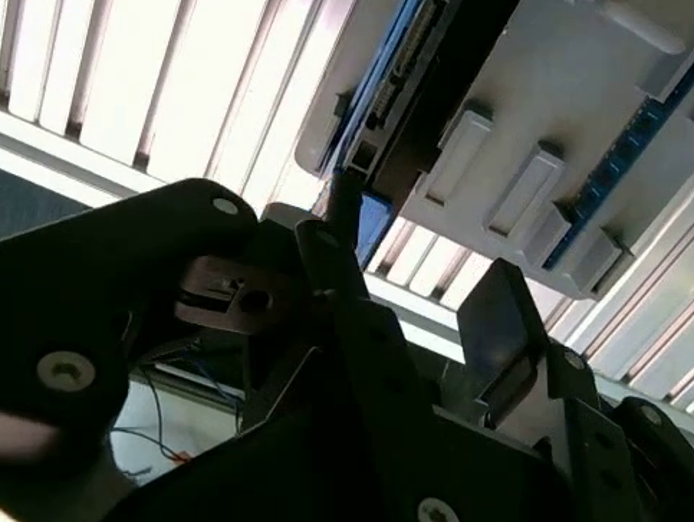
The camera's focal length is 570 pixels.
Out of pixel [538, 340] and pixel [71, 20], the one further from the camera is pixel [71, 20].
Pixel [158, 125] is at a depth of 0.331 m.
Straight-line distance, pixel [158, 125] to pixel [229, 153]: 0.041 m.
